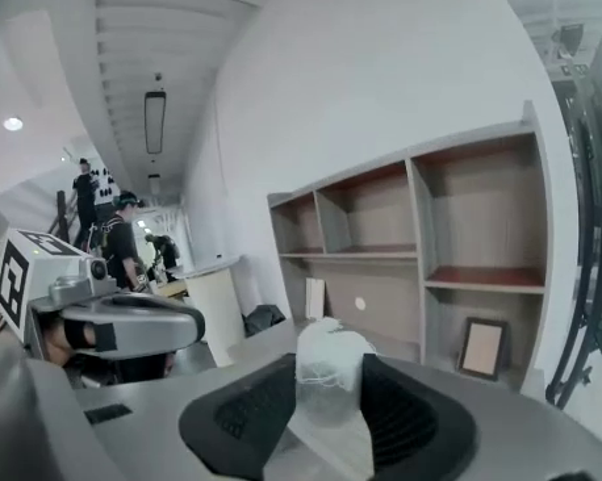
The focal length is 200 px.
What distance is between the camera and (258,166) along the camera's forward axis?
1204mm

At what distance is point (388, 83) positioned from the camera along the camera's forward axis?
1.562 ft

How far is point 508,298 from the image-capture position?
0.314 metres

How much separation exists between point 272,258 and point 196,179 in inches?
91.36

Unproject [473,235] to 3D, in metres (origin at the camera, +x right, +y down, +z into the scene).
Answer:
(0.422, -0.019, 0.377)

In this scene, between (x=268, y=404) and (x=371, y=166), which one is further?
(x=371, y=166)

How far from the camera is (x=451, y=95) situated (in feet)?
1.148

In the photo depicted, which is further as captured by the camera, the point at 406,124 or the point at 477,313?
the point at 406,124

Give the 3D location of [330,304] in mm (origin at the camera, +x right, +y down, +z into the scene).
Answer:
(132, 296, 879)

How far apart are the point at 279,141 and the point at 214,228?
5.391 feet

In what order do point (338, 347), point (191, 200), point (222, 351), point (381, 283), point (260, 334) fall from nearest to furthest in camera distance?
point (338, 347) → point (381, 283) → point (260, 334) → point (222, 351) → point (191, 200)

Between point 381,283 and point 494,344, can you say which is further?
point 381,283

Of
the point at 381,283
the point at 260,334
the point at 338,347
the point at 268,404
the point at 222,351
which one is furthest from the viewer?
the point at 222,351

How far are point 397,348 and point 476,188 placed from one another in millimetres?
546

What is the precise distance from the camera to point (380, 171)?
0.481m

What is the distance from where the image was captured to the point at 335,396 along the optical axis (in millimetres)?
85

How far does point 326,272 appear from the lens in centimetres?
85.7

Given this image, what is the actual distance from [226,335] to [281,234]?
83.8 centimetres

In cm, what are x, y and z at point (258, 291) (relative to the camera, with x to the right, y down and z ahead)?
(-35.3, 40.5, 158.4)

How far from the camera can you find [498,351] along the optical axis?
303 mm

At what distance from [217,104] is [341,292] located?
2057mm

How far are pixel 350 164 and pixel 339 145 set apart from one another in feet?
0.297

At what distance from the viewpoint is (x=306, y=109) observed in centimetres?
77.8
